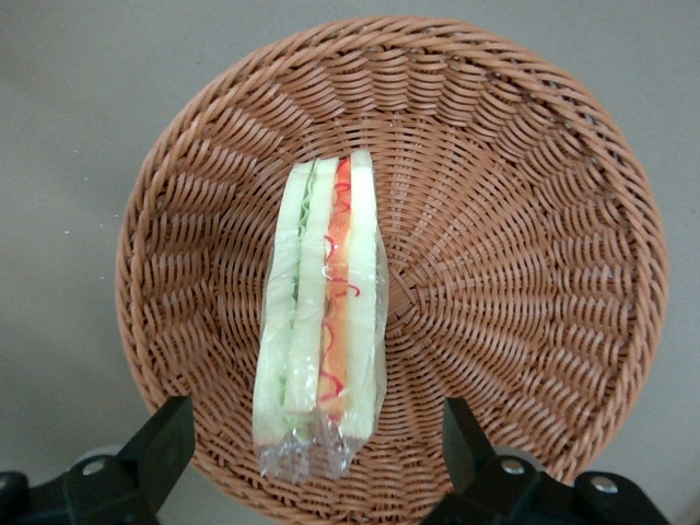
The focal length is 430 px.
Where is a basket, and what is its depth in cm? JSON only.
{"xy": [521, 223], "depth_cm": 25.5}
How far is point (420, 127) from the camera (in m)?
0.25
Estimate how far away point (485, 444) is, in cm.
11.6
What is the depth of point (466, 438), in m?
0.12
